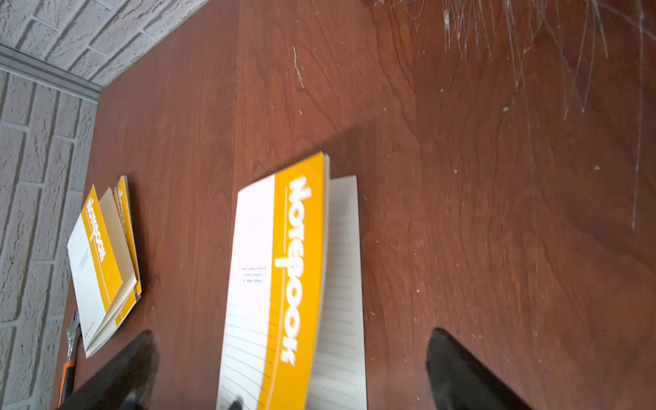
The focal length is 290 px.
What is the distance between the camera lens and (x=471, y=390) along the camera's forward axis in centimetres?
8.1

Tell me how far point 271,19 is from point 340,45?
0.386 feet

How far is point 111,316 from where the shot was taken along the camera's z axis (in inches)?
15.14

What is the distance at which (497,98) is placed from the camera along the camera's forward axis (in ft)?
0.651

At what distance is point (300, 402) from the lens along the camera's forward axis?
0.687 ft

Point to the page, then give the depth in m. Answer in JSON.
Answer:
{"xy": [342, 287], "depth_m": 0.239}

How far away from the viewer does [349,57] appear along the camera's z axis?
0.259 meters

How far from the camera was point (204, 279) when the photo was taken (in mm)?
332

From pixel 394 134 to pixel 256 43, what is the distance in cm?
21.7

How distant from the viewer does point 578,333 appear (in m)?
0.171

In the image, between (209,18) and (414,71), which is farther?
(209,18)

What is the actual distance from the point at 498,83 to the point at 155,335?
451mm

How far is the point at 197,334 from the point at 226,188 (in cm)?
15.9

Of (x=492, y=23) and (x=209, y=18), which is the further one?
(x=209, y=18)

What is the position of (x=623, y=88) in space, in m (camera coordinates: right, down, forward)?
(0.158, -0.059, 0.170)

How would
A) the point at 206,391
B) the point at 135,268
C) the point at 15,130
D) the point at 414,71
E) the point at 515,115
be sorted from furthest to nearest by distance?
the point at 15,130 > the point at 135,268 > the point at 206,391 > the point at 414,71 > the point at 515,115

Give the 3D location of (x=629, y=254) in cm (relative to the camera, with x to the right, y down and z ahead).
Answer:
(15.0, 2.2, 16.4)

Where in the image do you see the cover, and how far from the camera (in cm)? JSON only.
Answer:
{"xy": [279, 287], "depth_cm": 24.3}

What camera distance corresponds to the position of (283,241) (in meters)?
0.247
